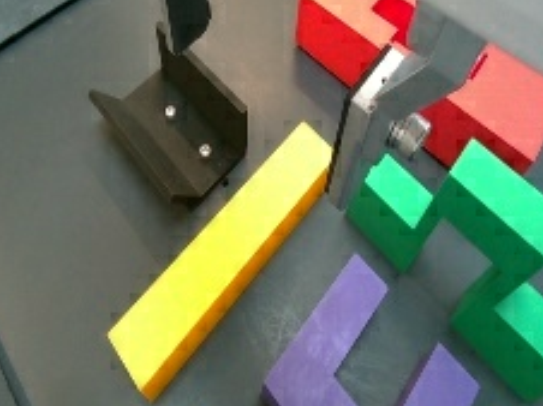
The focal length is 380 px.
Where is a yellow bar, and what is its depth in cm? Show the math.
Pixel: (227, 258)
Endpoints: (197, 236), (250, 281)
Size in the image = sqrt((250 - 197)**2 + (281 - 236)**2) = 70 px
Physical size ~ 5.0 cm
Depth = focal length * physical size / size in the image = 380 * 5.0 / 70 = 27.1 cm
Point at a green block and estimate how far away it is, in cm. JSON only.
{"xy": [479, 234], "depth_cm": 22.9}
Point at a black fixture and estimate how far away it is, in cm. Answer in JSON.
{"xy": [174, 133], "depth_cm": 35.7}
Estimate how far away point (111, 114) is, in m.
0.328
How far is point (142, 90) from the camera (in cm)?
38.1
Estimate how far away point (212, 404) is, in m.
0.263
